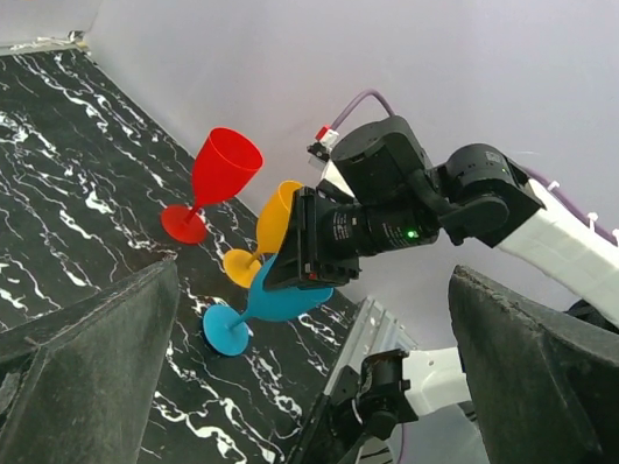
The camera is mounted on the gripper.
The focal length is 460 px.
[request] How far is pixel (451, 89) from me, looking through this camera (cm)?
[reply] 66.8cm.
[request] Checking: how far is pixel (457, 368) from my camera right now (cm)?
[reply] 53.6cm.
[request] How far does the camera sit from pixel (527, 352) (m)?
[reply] 0.092m.
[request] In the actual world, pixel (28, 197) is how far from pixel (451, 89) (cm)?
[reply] 59.7cm.
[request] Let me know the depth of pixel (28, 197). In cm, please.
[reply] 57.3cm.
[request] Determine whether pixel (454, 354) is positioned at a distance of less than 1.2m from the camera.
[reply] Yep.
